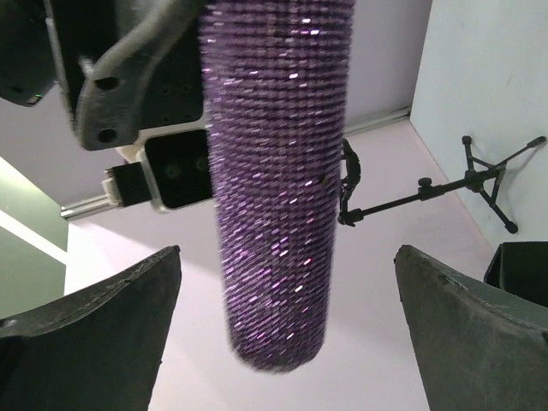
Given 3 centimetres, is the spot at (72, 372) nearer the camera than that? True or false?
False
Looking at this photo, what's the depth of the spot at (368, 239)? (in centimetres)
It's 82.4 centimetres away.
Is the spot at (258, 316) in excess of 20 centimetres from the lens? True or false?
False
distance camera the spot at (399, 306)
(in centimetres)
Close to 73.4 centimetres.
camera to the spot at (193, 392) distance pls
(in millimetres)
It's about 716 millimetres away.
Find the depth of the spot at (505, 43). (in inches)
About 20.6 inches.
